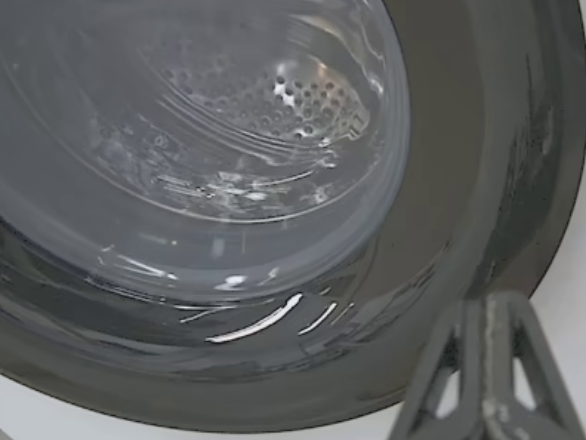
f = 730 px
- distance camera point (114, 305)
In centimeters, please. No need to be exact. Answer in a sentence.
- The estimated depth of point (114, 305) from the camera is 50 cm.
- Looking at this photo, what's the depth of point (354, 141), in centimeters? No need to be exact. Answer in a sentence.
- Relative to the camera, point (354, 141) sits at a depth of 42 cm.
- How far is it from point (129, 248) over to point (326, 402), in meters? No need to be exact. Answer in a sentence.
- In the real scene, point (129, 248) and point (326, 402) are separated by 0.16 m, point to point.
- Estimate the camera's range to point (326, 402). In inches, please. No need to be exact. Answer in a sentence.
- From where the picture was taken, point (326, 402) is about 19 in away.
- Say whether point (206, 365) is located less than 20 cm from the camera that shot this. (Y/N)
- N
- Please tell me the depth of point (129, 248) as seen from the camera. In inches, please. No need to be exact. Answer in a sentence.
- The distance between the lens and point (129, 248) is 20 in.
